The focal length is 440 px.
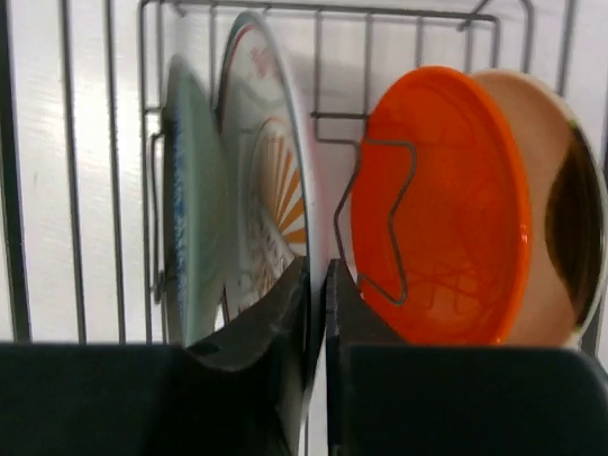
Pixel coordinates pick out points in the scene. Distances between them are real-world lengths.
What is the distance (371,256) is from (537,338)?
0.368 feet

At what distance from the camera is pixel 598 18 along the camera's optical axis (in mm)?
262

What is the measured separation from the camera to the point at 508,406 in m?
0.03

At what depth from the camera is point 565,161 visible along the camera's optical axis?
149 millimetres

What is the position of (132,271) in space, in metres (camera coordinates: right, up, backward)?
(-0.113, -0.028, -0.300)

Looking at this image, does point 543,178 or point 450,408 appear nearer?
point 450,408

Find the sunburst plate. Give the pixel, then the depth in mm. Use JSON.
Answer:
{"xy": [264, 191], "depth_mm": 196}

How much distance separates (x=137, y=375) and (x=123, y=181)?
0.913 feet

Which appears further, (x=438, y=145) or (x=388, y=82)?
(x=388, y=82)

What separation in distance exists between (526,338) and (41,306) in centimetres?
29.7

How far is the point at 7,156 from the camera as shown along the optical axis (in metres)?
0.29

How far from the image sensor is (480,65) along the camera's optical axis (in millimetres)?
270

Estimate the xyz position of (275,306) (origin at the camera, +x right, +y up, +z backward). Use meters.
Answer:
(-0.006, -0.017, -0.101)

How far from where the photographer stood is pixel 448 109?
187 millimetres

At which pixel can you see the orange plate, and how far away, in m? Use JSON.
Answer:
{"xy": [450, 215], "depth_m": 0.191}

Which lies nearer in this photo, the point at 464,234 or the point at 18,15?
the point at 464,234

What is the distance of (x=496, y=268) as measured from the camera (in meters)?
0.16

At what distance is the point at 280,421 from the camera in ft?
0.23

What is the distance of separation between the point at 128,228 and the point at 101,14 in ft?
0.43

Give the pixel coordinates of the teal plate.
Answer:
(191,226)

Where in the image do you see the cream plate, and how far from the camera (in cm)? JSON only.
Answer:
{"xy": [562, 215], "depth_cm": 15.0}
